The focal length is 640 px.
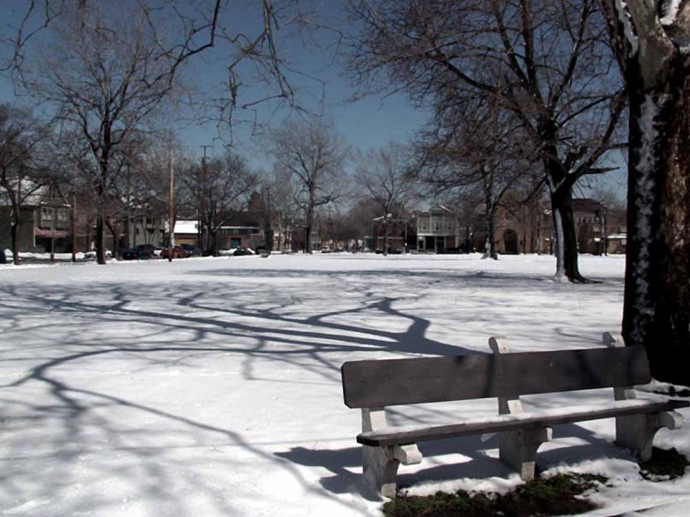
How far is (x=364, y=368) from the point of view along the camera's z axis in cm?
375

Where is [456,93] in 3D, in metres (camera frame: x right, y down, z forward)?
(3.05, -4.51, 17.61)

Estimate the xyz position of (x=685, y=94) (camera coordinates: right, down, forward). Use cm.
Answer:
(312, -150, 588)

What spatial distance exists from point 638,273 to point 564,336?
350cm

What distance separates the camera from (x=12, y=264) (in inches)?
1463

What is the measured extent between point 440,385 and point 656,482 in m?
1.58

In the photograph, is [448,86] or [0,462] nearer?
[0,462]

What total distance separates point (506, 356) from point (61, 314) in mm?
9674

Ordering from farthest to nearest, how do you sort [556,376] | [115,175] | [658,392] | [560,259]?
[115,175] > [560,259] > [658,392] > [556,376]

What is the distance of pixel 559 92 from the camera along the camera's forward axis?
19187 mm

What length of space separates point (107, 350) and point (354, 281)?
14.1m

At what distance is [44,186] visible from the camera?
4697cm

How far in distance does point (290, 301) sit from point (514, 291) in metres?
6.97

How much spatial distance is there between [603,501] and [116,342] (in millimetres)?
6691

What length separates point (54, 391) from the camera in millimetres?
5970

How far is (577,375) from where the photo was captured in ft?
14.2

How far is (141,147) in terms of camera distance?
120ft

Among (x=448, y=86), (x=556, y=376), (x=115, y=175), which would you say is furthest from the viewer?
(x=115, y=175)

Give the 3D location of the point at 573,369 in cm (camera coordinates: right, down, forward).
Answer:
(155, 75, 434)

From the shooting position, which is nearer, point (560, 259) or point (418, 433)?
point (418, 433)

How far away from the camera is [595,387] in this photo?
4371 millimetres

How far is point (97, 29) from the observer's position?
23.2 ft

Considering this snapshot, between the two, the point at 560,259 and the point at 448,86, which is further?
the point at 560,259
